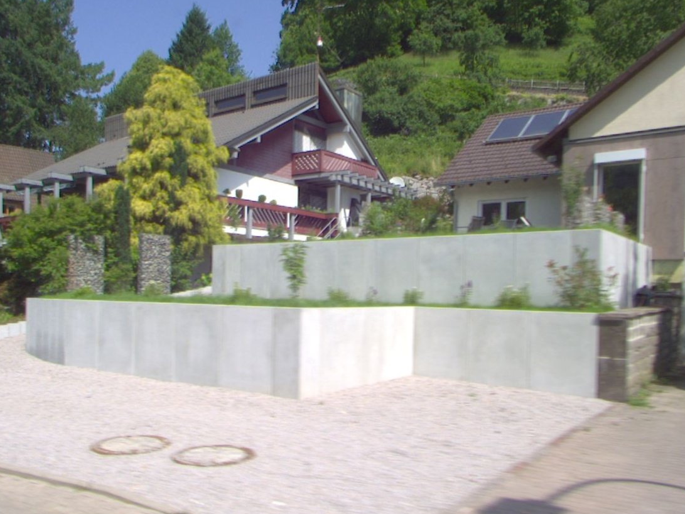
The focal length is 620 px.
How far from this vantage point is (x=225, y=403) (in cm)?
785

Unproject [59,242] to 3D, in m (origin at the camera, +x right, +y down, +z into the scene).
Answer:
(-6.97, -0.37, 14.70)

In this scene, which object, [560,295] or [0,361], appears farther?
[0,361]

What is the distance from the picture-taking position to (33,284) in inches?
605

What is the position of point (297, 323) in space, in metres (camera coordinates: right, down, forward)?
(-0.62, 0.86, 8.19)

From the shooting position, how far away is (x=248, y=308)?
867 centimetres

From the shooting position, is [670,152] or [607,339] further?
[670,152]

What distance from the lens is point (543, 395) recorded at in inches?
373

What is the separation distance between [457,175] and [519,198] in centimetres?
231

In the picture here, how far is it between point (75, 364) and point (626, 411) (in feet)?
29.6

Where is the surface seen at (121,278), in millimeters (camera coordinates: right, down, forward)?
(-4825, 447, 13064)

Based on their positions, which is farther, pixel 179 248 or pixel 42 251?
pixel 179 248

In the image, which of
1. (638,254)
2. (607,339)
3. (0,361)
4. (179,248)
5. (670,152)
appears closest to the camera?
(607,339)

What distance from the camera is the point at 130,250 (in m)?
16.3

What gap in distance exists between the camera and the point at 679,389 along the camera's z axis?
11040 millimetres

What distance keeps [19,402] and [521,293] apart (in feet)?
25.1

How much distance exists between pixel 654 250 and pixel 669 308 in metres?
3.16

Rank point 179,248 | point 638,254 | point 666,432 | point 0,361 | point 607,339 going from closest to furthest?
1. point 666,432
2. point 607,339
3. point 0,361
4. point 638,254
5. point 179,248

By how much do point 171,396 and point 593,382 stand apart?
6.17 m

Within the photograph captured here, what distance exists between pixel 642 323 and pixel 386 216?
15.3 m

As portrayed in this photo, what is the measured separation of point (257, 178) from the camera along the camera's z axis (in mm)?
25477

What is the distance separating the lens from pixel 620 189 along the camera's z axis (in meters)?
20.2

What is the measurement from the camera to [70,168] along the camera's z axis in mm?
29253
